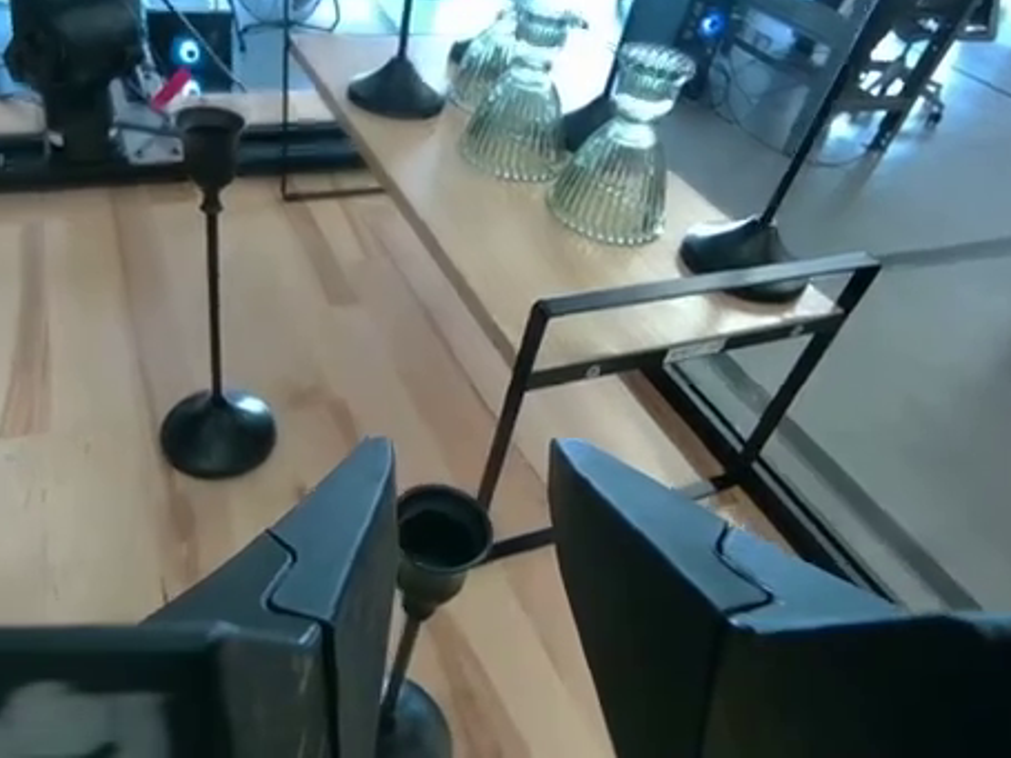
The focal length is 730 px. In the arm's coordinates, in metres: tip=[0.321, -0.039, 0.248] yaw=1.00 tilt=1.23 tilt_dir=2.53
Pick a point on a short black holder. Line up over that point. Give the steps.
Short black holder: at (216, 427)
Going straight down, the gripper lands: below the image
Gap right in the image ≈ -0.107 m
Gap up in the image ≈ 0.230 m
Image right, in the arm's axes = (cos(yaw), sin(yaw)) = (cos(1.00), sin(1.00)) = (0.540, 0.841)
Image up, in the arm's axes = (-sin(yaw), cos(yaw)) = (-0.841, 0.540)
Move = gap right × image right + gap up × image up = -0.107 × (0.540, 0.841) + 0.230 × (-0.841, 0.540) = (-0.251, 0.034) m
New position = tip + move = (0.321, -0.039) + (-0.251, 0.034) = (0.070, -0.005) m
Length of the move = √((-0.251)² + 0.034²) = 0.253 m
Already lined up (within 0.02 m)? 0.253 ≥ 0.02, so no
